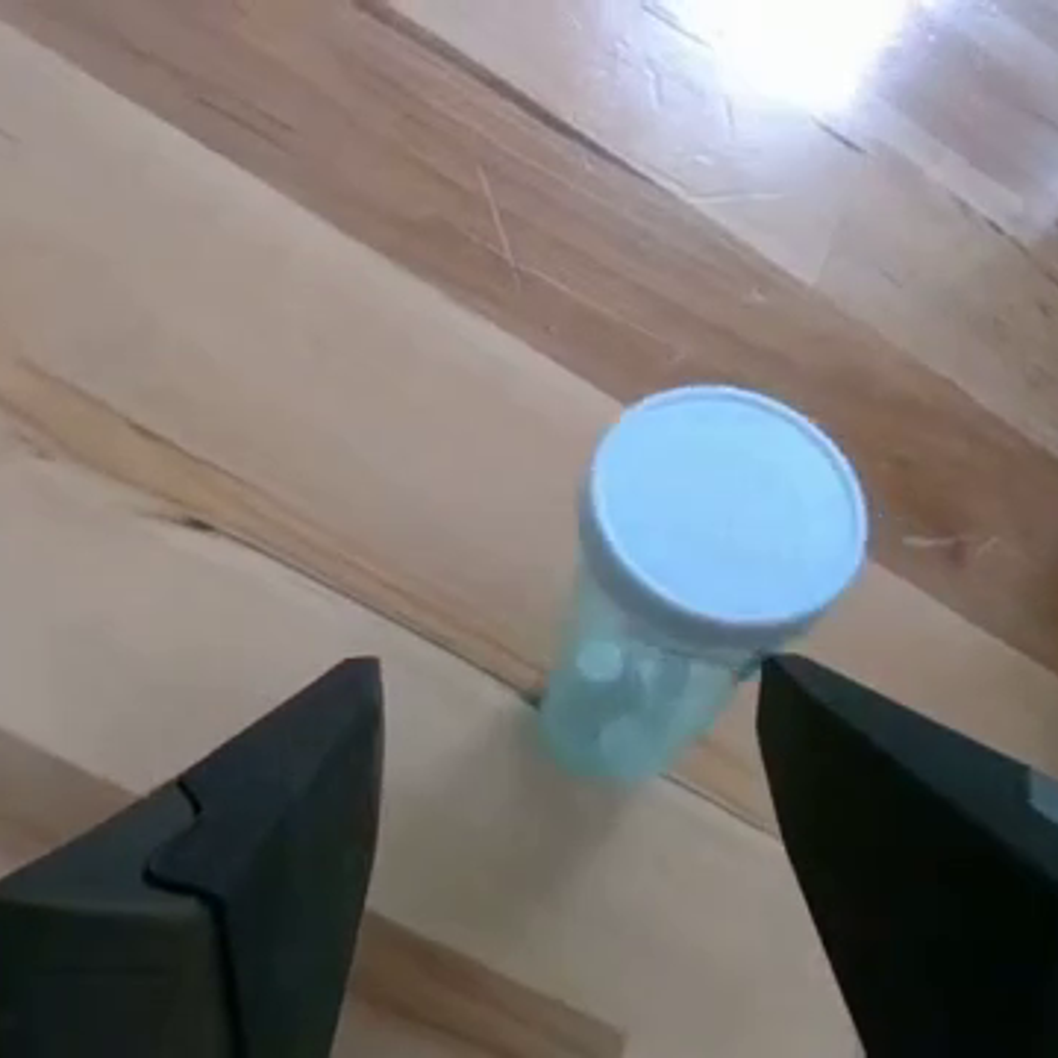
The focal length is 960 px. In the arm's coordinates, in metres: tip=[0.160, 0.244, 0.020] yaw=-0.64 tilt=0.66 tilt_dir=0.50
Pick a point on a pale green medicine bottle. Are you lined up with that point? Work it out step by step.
Pale green medicine bottle: pixel (718, 553)
Going straight down, the gripper lands at: (590, 691)
Error right in the picture ~ -0.001 m
Error up in the picture ~ 0.010 m
Picture right, in the arm's axes = (cos(yaw), sin(yaw)) = (cos(-0.64), sin(-0.64)) = (0.802, -0.597)
Picture up, in the arm's axes = (-sin(yaw), cos(yaw)) = (0.597, 0.802)
Move = error right * picture right + error up * picture up = -0.001 * (0.802, -0.597) + 0.010 * (0.597, 0.802) = (0.005, 0.009) m
Goal = tip + move = (0.160, 0.244) + (0.005, 0.009) = (0.165, 0.253) m
Distance to move = sqrt(0.005**2 + 0.009**2) = 0.010 m
Lined up (within 0.02 m)? 0.010 < 0.02, so yes
